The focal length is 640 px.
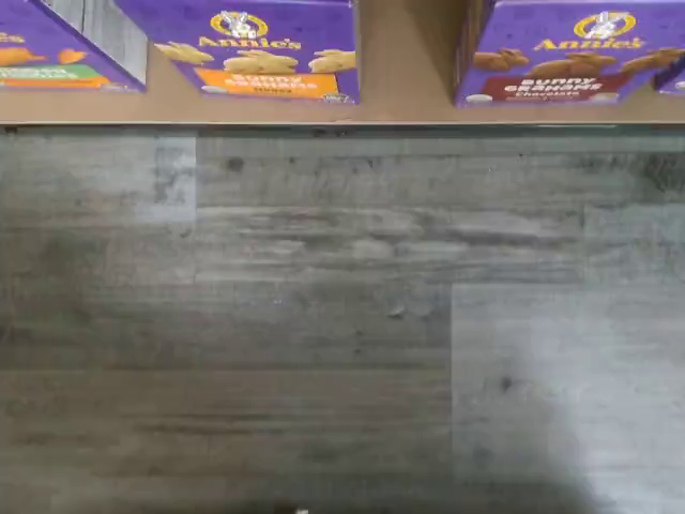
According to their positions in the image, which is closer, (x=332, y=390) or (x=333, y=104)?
(x=333, y=104)

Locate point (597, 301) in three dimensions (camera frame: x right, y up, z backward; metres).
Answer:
(0.232, -0.031, -0.613)

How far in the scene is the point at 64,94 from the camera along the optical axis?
0.559m

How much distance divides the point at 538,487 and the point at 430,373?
0.146 meters

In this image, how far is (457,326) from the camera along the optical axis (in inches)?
24.27

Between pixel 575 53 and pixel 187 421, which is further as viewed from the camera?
pixel 187 421

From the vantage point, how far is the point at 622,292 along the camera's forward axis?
2.008 ft

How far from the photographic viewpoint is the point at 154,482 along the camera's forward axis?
0.623 meters

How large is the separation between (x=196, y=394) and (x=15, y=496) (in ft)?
0.663

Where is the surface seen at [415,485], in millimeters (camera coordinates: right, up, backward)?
(61, -205, -615)

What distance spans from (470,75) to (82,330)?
0.431m

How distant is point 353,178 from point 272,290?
13.4 cm

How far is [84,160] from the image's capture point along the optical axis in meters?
0.634

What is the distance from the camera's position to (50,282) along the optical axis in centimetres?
63.2

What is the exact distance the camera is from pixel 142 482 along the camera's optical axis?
62.4 cm

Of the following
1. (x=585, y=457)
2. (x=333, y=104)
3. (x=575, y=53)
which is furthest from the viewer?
(x=585, y=457)

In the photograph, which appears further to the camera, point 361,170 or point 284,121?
point 361,170

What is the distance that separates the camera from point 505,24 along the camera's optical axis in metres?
0.382

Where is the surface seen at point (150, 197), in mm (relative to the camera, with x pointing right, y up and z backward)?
(-196, 69, -630)

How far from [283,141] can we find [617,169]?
320 mm

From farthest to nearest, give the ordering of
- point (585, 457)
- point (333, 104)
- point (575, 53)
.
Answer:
point (585, 457) > point (333, 104) > point (575, 53)

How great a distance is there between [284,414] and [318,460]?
0.054m

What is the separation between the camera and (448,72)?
55.4 cm
